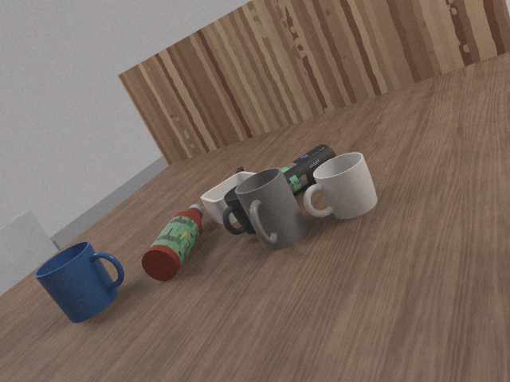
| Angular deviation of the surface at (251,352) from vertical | 90 degrees |
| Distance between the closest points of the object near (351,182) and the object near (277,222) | 1.4 centimetres |
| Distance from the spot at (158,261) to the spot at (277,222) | 20.7 centimetres |
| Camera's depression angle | 18 degrees |
